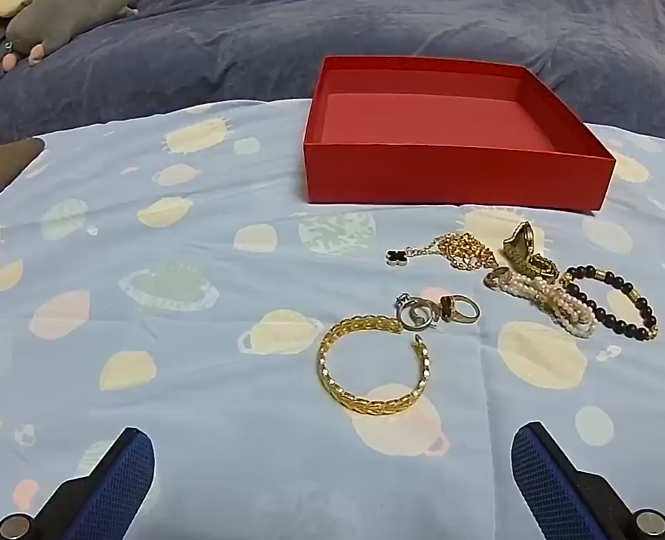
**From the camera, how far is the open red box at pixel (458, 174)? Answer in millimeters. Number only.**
307

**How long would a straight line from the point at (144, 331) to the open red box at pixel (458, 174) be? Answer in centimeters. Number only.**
23.5

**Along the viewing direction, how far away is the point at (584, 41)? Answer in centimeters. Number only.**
81.7

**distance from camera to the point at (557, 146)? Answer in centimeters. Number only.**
39.0

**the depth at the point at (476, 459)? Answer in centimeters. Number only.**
18.2

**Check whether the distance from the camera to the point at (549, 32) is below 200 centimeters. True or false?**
true

